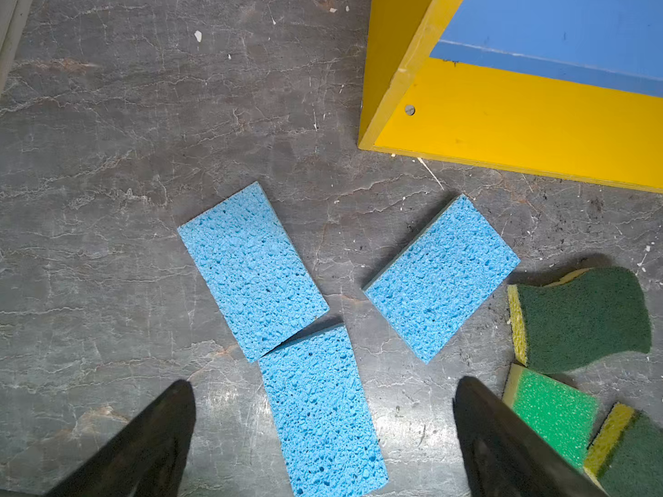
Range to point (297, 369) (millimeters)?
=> approx. 253 millimeters
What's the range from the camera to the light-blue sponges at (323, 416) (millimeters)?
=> approx. 253 millimeters
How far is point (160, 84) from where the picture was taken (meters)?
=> approx. 0.266 meters
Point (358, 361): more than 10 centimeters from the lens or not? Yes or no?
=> yes
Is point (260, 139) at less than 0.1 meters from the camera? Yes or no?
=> no
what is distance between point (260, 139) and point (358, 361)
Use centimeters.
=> approx. 20.4 centimeters
